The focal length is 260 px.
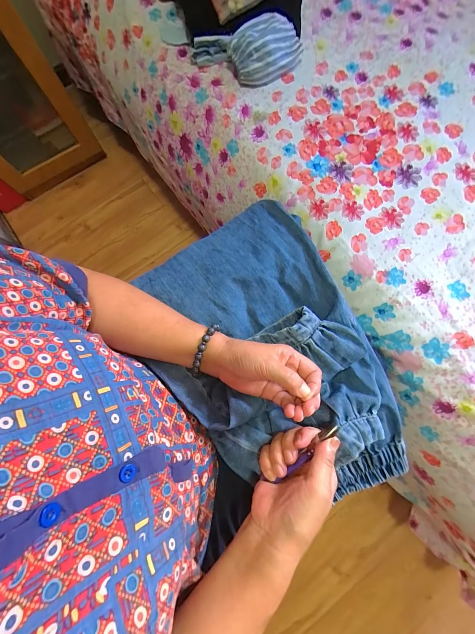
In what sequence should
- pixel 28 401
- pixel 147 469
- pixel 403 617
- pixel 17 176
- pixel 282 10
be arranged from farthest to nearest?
1. pixel 17 176
2. pixel 403 617
3. pixel 282 10
4. pixel 147 469
5. pixel 28 401

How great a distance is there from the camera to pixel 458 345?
39.3 cm

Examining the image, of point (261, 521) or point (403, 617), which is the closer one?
point (261, 521)

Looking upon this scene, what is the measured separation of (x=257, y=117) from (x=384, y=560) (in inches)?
45.70

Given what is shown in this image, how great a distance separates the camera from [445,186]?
0.429 meters

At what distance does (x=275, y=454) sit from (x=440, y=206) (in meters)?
0.460

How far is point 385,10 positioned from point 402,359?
631 mm

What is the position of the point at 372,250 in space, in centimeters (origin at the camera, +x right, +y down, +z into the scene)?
(22.0, -11.0, 42.7)

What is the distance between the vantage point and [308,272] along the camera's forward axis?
0.367 m

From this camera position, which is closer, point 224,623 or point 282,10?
point 224,623

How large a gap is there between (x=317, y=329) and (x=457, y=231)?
0.306m

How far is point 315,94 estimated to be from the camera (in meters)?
0.458

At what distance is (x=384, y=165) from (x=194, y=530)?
1.933 ft

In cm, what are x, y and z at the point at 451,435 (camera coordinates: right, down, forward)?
(32.6, 18.0, 40.9)

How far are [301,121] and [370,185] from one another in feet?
0.549

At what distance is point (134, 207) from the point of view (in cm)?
97.4

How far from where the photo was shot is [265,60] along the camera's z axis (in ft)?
1.391

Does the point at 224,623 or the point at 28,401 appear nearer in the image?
the point at 28,401

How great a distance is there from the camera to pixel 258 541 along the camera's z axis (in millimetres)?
255

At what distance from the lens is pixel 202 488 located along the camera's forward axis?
325 millimetres

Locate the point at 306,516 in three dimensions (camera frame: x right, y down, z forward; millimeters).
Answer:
(62, 182, 243)

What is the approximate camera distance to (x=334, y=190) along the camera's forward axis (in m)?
0.434

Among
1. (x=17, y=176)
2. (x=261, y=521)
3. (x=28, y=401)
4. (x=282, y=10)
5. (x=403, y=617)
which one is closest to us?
(x=28, y=401)
